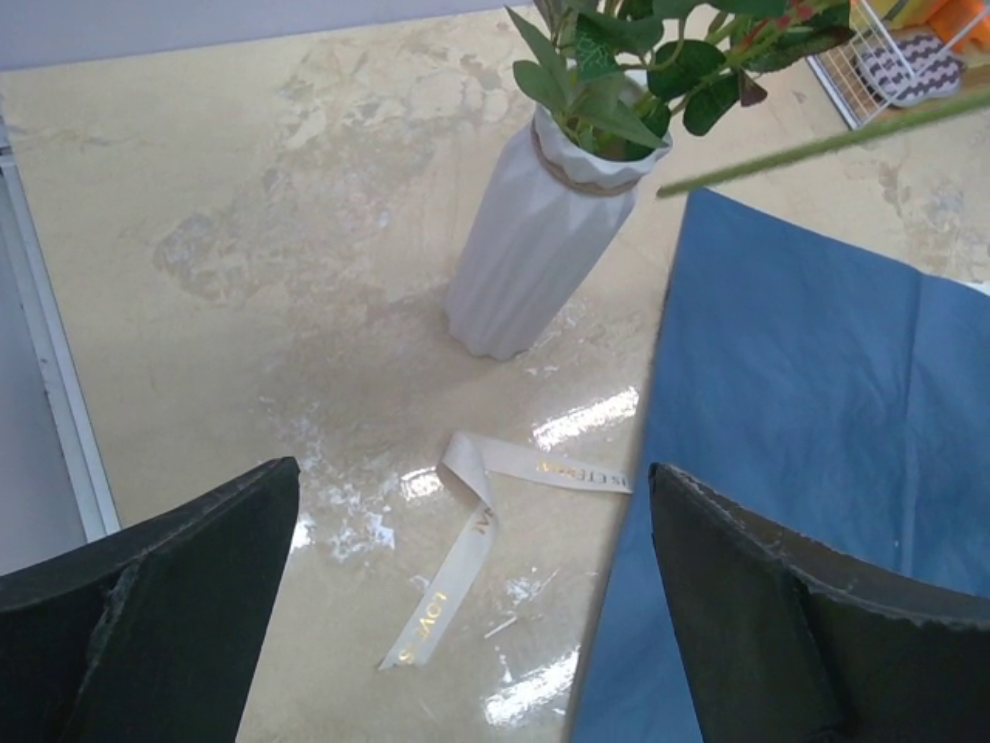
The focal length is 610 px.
Measured only along the gripper's pointing direction, how far away from the fingertips is the vase in centimeters? No need to be exact.
=> 18 cm
Say how far the tool tip is from the beige ribbon @ (472, 455). I need it in centimeters. No need to be exact.
=> 29 cm
sideways move needed to align with the vase in centimeters? No need to be exact.
=> Right: 4 cm
